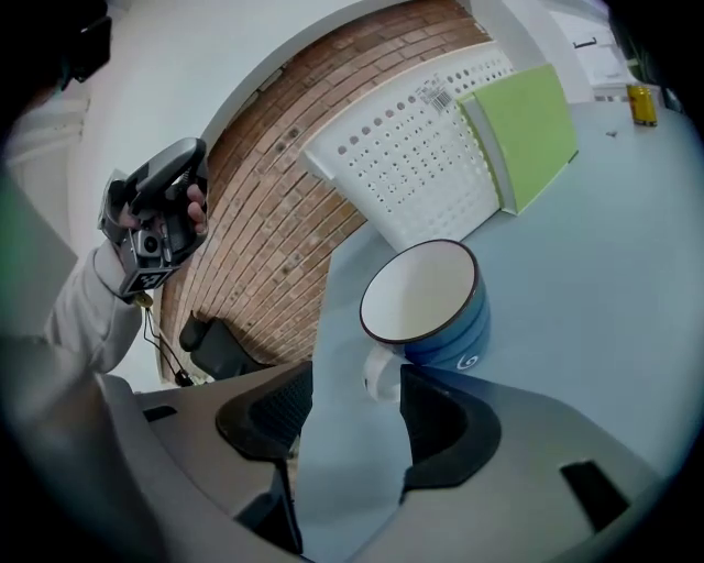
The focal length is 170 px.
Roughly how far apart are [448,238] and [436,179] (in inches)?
3.27

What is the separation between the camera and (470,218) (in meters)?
0.201

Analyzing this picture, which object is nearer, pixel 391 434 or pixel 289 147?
pixel 391 434

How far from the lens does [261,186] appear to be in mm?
580

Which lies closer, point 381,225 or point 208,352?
point 381,225

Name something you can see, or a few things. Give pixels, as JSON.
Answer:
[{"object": "pale blue-grey tabletop", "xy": [616, 331]}]

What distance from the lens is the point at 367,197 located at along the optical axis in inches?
7.02

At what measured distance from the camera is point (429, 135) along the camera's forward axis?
0.461 feet

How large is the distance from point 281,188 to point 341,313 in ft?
1.914

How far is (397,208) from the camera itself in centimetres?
18.8

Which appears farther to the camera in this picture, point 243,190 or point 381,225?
point 243,190

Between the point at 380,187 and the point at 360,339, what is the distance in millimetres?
211

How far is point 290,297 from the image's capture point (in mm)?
883

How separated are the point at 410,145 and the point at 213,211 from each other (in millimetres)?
877

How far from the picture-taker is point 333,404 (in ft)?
0.636

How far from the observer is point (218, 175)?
0.527m

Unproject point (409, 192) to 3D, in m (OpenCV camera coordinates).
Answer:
(0.064, -0.104, 0.178)

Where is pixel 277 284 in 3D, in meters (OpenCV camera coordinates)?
(-0.413, 0.016, 0.835)
